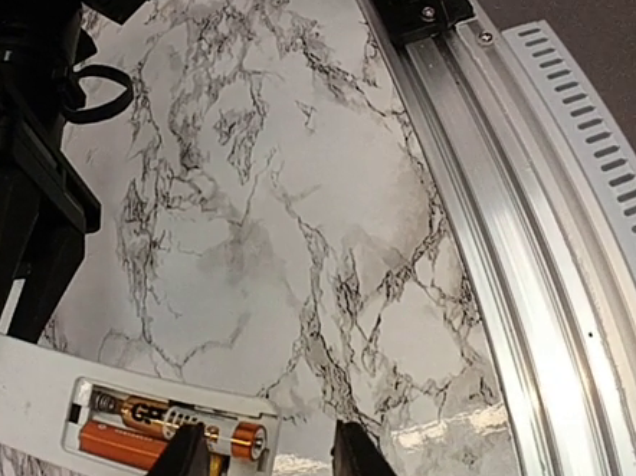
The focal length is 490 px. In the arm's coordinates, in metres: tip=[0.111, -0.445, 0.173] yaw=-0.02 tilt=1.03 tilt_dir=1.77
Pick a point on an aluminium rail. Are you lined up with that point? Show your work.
Aluminium rail: at (488, 125)
Going straight down, the gripper lands at: (384, 454)
Error right in the picture: about 0.091 m
Error up in the picture: about 0.182 m
Picture right, in the arm's axes = (cos(yaw), sin(yaw)) = (cos(-0.02), sin(-0.02)) = (1.000, -0.020)
Picture up, in the arm's axes = (-sin(yaw), cos(yaw)) = (0.020, 1.000)
Move = error right * picture right + error up * picture up = 0.091 * (1.000, -0.020) + 0.182 * (0.020, 1.000) = (0.095, 0.180) m
Target = tip + move = (0.111, -0.445) + (0.095, 0.180) = (0.206, -0.265) m
Distance to move = sqrt(0.095^2 + 0.180^2) = 0.204 m
Lined up (within 0.02 m)? 0.204 >= 0.02, so no
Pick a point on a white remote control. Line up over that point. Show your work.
White remote control: at (13, 390)
Going straight down, the gripper lands at: (384, 454)
Error right in the picture: about -0.088 m
Error up in the picture: about 0.013 m
Picture right, in the arm's axes = (cos(yaw), sin(yaw)) = (cos(-0.02), sin(-0.02)) = (1.000, -0.020)
Picture up, in the arm's axes = (-sin(yaw), cos(yaw)) = (0.020, 1.000)
Move = error right * picture right + error up * picture up = -0.088 * (1.000, -0.020) + 0.013 * (0.020, 1.000) = (-0.088, 0.015) m
Target = tip + move = (0.111, -0.445) + (-0.088, 0.015) = (0.023, -0.430) m
Distance to move = sqrt((-0.088)^2 + 0.015^2) = 0.089 m
Lined up before the move (within 0.02 m)? 0.089 >= 0.02, so no
